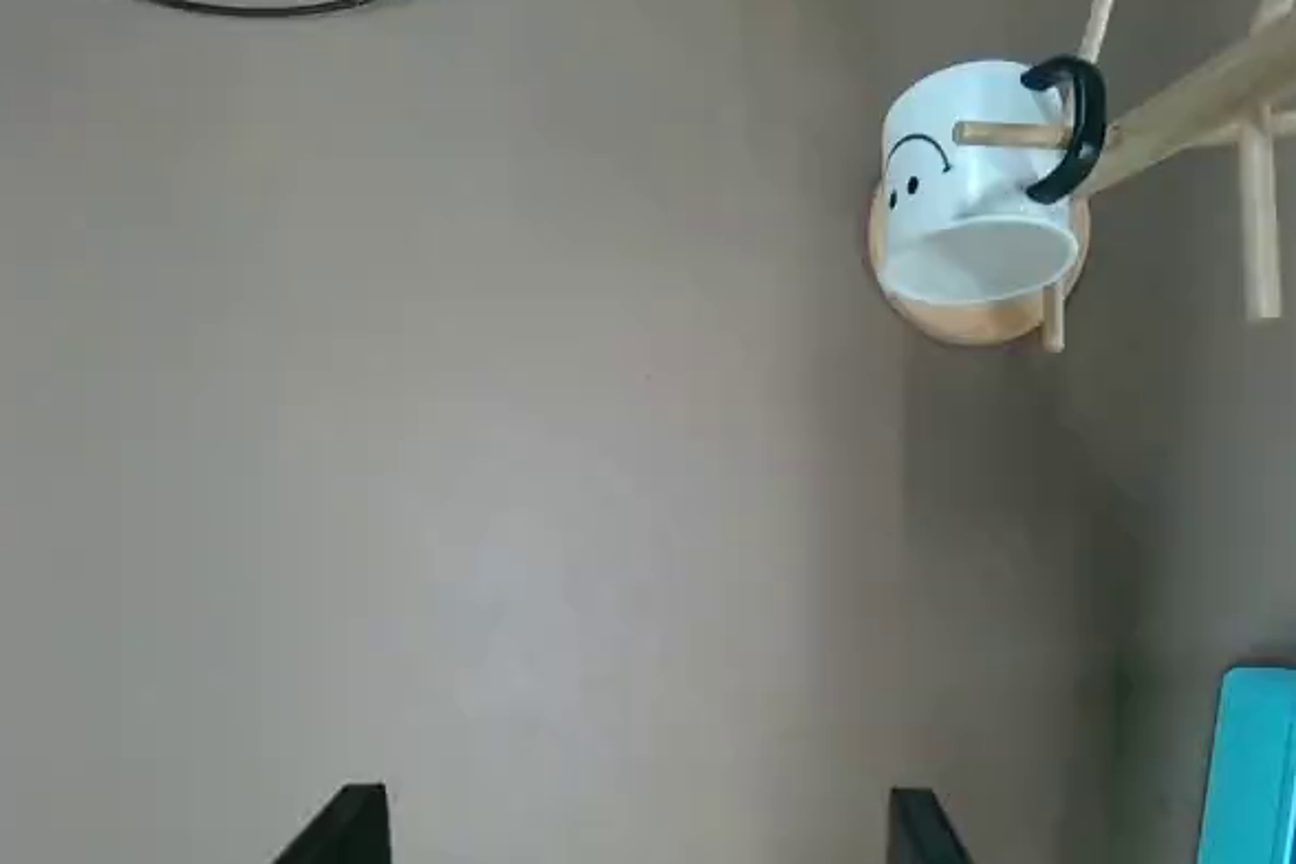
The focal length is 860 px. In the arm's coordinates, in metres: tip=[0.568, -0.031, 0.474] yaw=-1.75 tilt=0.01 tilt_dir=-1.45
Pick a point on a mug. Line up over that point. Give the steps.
Mug: at (977, 214)
Going straight down, the gripper lands at: (682, 513)
Error right in the image ≈ 0.141 m
Error up in the image ≈ 0.162 m
Image right, in the arm's axes = (cos(yaw), sin(yaw)) = (cos(-1.75), sin(-1.75)) = (-0.178, -0.984)
Image up, in the arm's axes = (-sin(yaw), cos(yaw)) = (0.984, -0.178)
Move = error right × image right + error up × image up = 0.141 × (-0.178, -0.984) + 0.162 × (0.984, -0.178) = (0.134, -0.168) m
Goal = tip + move = (0.568, -0.031) + (0.134, -0.168) = (0.702, -0.199) m
Distance to move = √(0.134² + (-0.168)²) = 0.215 m
Already lined up (within 0.02 m)? 0.215 ≥ 0.02, so no
